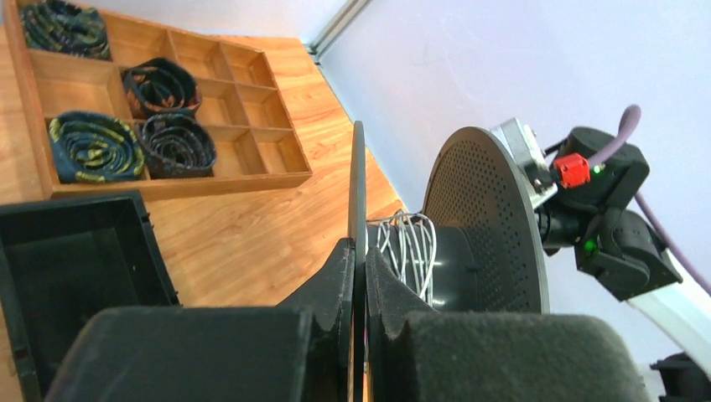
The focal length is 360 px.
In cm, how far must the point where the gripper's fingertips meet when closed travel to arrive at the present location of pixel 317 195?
52.5

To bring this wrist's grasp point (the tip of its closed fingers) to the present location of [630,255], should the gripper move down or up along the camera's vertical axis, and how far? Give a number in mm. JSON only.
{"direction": "down", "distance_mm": 28}

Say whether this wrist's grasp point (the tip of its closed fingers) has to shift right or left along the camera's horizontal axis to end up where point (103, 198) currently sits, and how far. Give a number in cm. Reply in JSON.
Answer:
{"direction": "left", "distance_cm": 25.3}

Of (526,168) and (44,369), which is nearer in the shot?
(526,168)

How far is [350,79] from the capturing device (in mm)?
905

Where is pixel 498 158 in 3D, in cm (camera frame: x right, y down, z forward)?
(6.3, -2.1, 16.7)

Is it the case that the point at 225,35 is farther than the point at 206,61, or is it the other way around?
the point at 225,35

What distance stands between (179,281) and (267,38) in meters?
0.556

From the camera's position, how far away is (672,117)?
59.1 cm

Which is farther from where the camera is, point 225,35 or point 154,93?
point 225,35

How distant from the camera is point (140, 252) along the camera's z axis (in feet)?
1.233

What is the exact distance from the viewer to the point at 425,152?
85.6cm

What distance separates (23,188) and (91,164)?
0.213 feet

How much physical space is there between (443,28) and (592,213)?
1.805 feet

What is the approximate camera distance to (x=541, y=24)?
0.653 metres

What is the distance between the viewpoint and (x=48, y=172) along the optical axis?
357 mm

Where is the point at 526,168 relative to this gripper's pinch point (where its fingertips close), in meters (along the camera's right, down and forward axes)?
(0.125, -0.046, 0.123)

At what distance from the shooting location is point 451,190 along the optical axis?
0.217 meters

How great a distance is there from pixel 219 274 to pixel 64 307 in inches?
6.43

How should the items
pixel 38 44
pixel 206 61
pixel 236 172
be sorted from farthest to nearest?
pixel 206 61 → pixel 236 172 → pixel 38 44

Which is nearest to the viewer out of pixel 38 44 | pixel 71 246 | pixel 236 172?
pixel 71 246

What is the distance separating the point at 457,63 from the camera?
0.755 metres

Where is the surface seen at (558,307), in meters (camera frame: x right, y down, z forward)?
(0.435, 0.228, 0.794)

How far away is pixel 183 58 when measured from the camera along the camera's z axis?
58.4cm

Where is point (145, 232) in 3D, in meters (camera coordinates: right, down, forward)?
(-0.219, 0.028, 0.363)

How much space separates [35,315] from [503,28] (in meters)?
0.809

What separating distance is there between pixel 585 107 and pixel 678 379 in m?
0.448
